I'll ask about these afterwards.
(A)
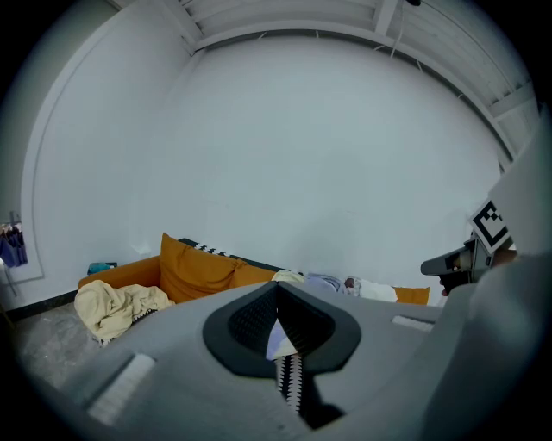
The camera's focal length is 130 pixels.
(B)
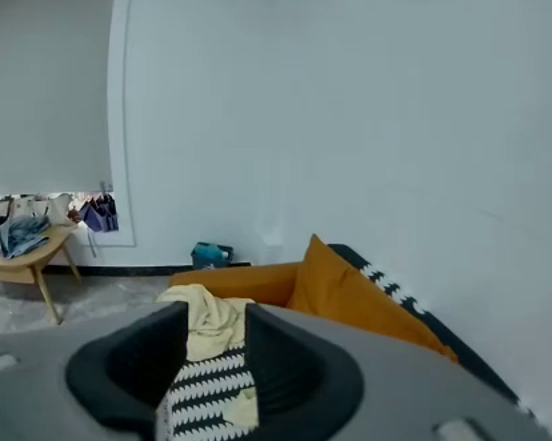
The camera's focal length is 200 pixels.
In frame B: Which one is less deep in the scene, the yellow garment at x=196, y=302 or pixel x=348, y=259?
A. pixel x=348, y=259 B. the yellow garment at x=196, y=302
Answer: B.
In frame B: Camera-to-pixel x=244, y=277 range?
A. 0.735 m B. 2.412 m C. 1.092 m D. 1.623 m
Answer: A.
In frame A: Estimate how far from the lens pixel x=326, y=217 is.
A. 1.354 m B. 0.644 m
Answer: B.
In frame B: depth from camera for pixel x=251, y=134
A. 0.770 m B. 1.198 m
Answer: B.
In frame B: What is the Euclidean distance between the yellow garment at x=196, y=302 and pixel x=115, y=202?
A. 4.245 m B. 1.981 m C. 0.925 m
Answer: C.
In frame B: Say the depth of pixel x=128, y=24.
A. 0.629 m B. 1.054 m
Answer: A.
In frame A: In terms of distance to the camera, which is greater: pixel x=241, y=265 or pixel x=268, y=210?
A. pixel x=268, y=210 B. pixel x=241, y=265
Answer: A.
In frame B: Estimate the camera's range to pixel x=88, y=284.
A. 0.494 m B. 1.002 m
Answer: B.
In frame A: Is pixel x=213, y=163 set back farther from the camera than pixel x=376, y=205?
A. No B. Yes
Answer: B.
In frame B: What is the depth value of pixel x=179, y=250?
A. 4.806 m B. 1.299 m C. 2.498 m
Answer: B.
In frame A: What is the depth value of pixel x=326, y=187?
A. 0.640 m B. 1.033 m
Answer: A.
